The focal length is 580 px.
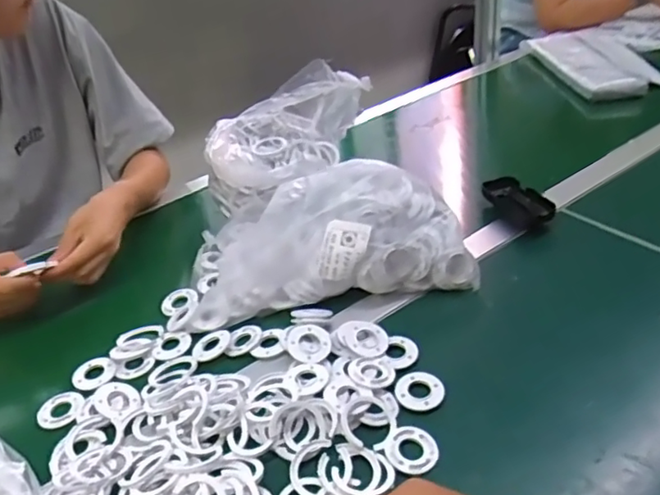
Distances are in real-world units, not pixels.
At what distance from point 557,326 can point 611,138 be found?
763mm

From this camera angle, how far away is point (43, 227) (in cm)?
93.9

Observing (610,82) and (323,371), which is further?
(610,82)

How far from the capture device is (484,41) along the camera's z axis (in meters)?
1.284

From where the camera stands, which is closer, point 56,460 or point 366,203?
point 56,460

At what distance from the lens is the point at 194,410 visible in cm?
53.3

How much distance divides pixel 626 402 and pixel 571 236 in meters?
0.273

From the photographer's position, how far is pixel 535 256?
2.330 feet

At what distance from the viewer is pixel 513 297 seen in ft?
2.108

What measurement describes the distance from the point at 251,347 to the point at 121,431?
14.9 centimetres

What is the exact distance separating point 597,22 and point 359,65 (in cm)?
126.1

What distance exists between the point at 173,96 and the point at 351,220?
4.028 feet

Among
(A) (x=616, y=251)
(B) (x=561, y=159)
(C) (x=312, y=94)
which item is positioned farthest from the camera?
(B) (x=561, y=159)

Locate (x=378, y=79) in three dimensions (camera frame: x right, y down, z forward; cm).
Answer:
(21.3, -73.9, 257.5)

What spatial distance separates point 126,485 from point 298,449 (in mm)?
146

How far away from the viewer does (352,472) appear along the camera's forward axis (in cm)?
47.8

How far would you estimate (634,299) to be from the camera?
622 mm

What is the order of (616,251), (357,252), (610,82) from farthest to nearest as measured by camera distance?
(610,82) → (616,251) → (357,252)

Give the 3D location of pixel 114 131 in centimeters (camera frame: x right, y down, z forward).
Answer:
(-33.3, -17.9, 89.9)

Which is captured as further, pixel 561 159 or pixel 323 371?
pixel 561 159

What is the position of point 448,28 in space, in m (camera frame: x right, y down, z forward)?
(0.462, -0.859, 2.290)

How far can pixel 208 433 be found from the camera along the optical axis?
1.706ft

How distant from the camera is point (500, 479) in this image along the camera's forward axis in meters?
0.473
